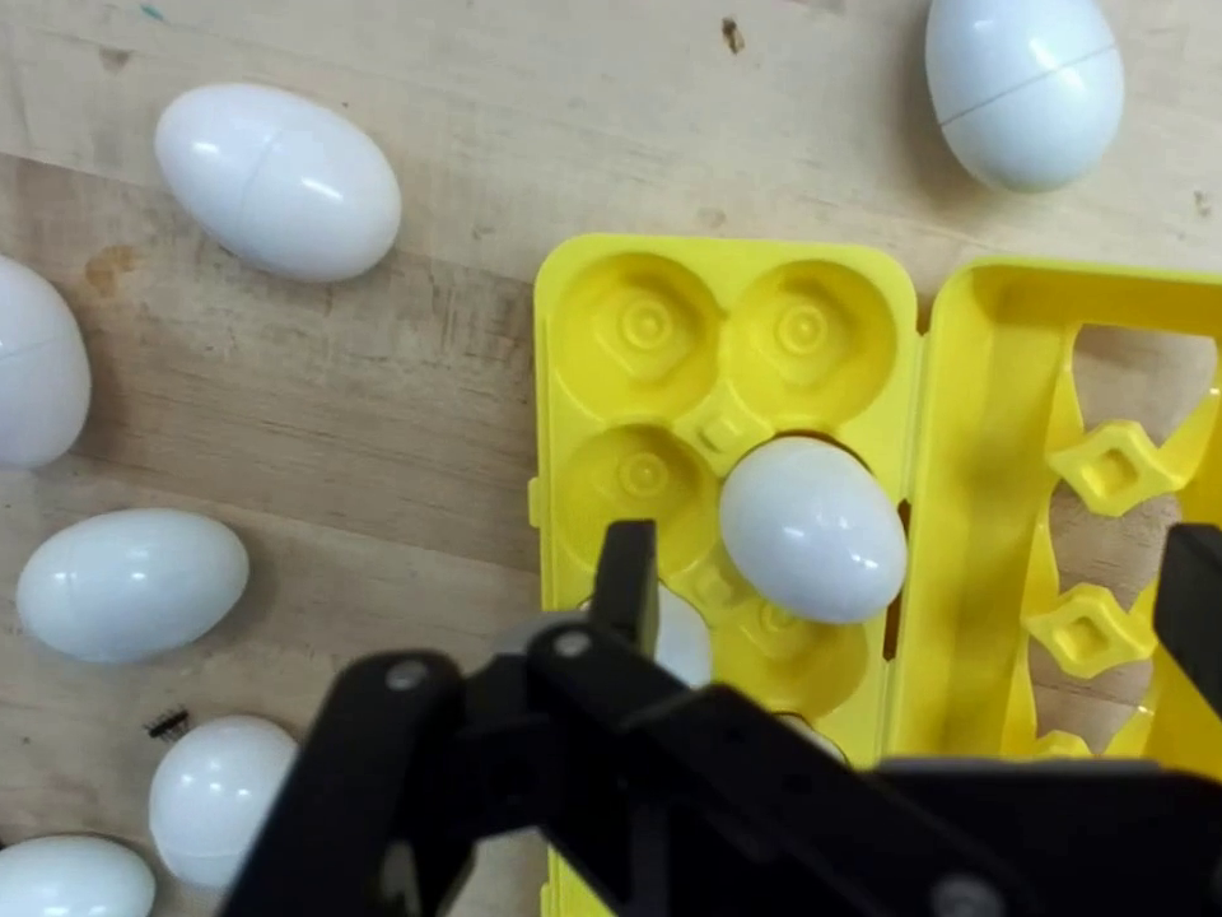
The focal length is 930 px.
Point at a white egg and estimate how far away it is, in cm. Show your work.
Location: (134, 581)
Edges: (115, 511), (151, 656)
Apparent size = sqrt((151 - 115)**2 + (656 - 511)**2) = 149 px
True size ~ 4.4 cm
Depth = focal length * true size / apparent size = 930 * 4.4 / 149 = 27.5 cm
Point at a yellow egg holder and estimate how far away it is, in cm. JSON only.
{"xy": [716, 341], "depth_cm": 26.4}
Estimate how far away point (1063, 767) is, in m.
0.10
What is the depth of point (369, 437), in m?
0.29
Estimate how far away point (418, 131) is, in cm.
26.4
